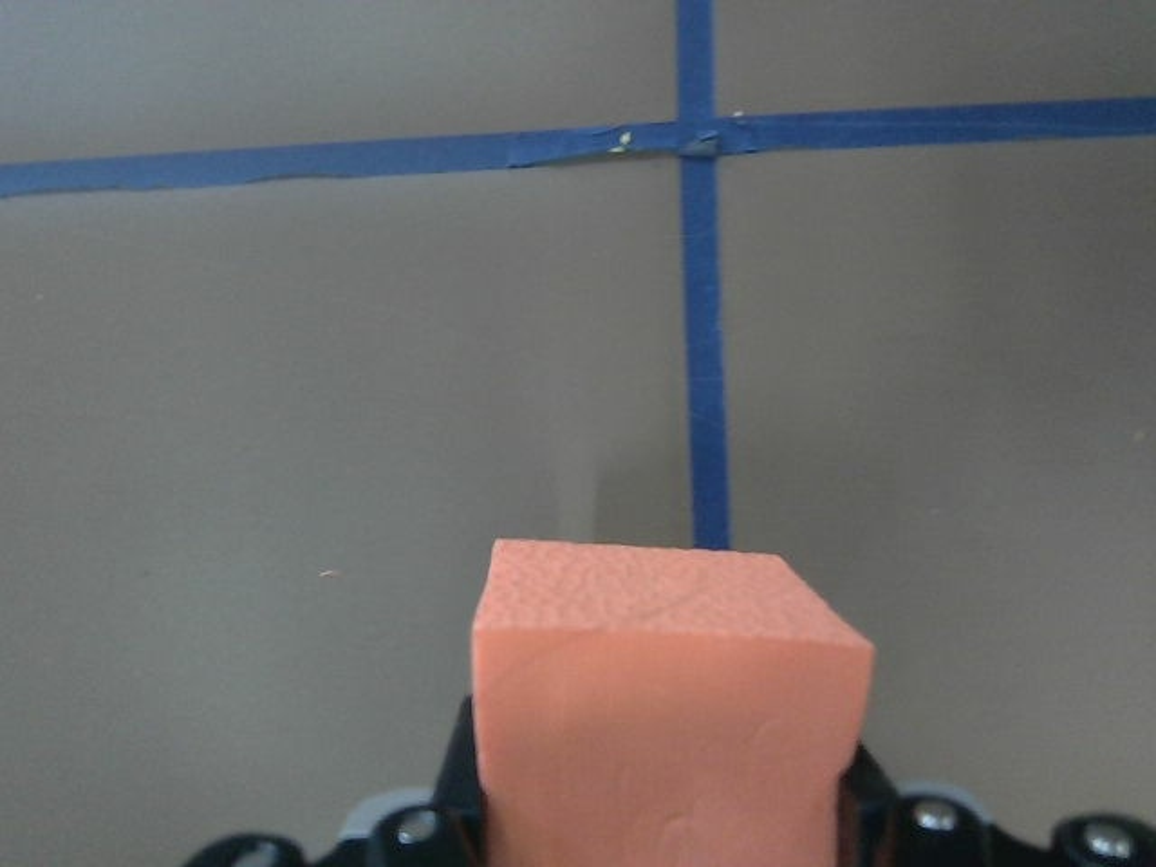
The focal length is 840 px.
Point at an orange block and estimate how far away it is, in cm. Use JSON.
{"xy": [672, 696], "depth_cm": 12.1}
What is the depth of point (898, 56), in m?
0.221
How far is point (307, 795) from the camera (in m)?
0.232
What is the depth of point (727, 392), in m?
0.225
